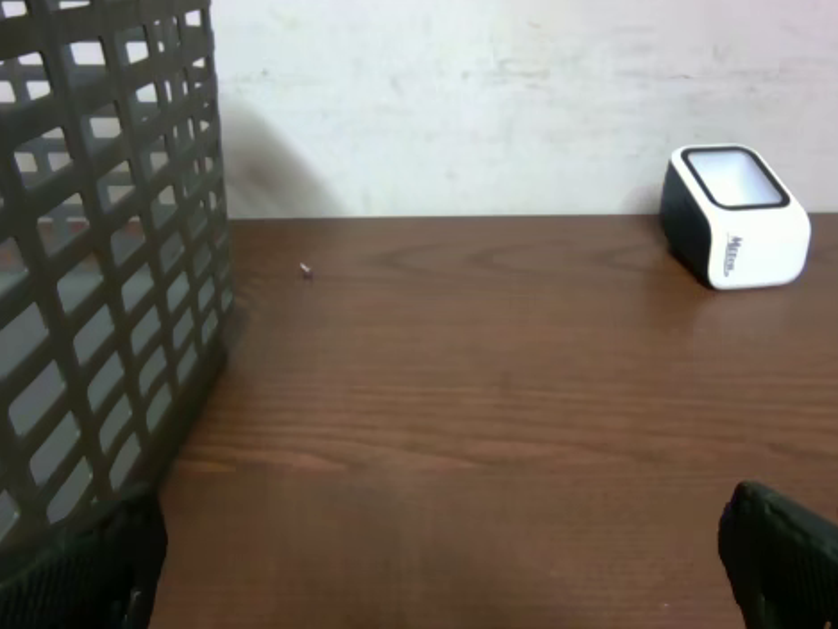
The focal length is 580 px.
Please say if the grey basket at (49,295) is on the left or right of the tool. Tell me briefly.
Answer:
Easy: left.
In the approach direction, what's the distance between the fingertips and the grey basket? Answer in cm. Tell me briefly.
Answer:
That'd be 9.5 centimeters.
